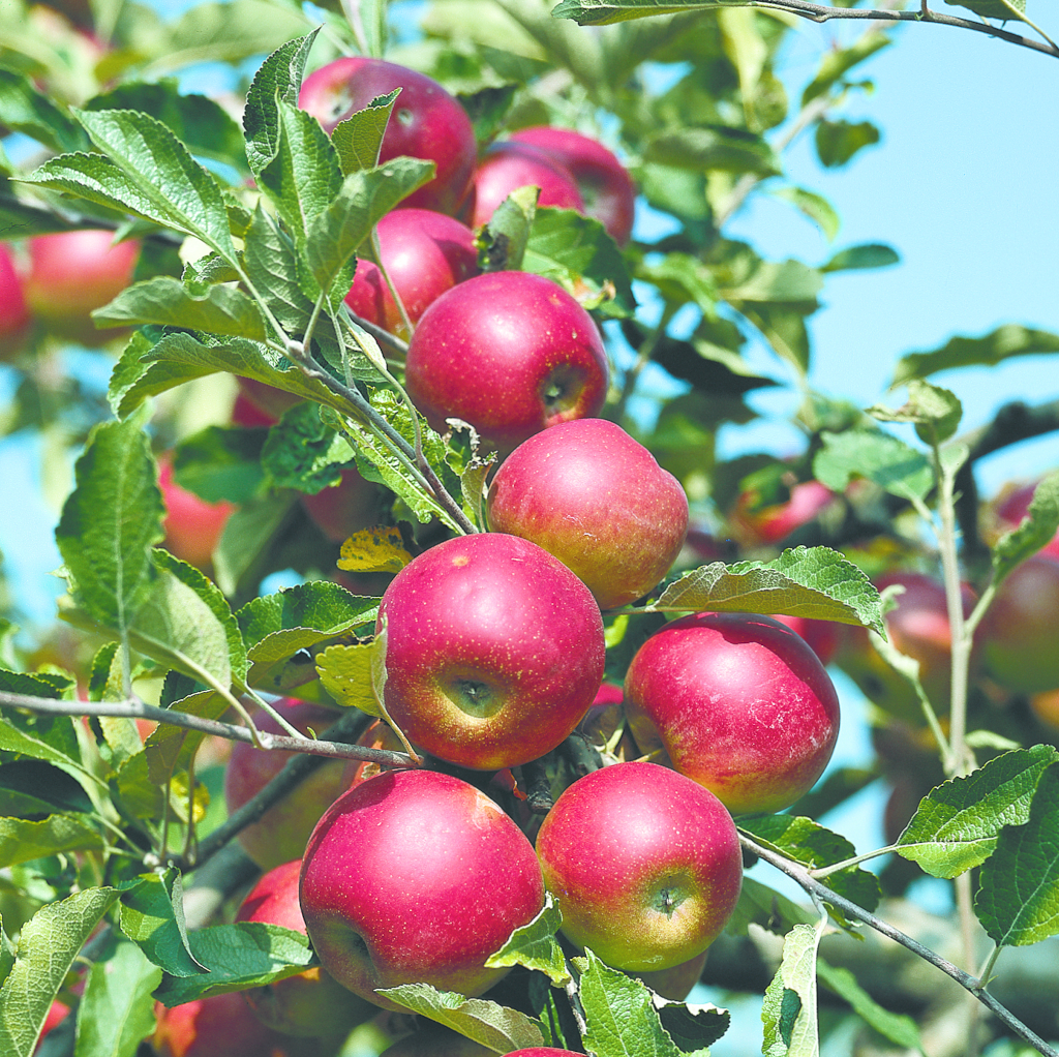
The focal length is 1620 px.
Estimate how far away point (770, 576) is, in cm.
53.6
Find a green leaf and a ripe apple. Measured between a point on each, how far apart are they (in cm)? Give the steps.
Green leaf: pixel (780, 589), depth ~ 53.9 cm
Ripe apple: pixel (415, 884), depth ~ 49.6 cm
Gap across the image ~ 14.8 cm
Depth gap = 53.9 - 49.6 = 4.3 cm
Straight-line distance = sqrt(gap across the image**2 + depth gap**2) = sqrt(14.8**2 + 4.3**2) = 15.4 cm
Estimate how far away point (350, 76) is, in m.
0.679
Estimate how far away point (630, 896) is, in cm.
50.9
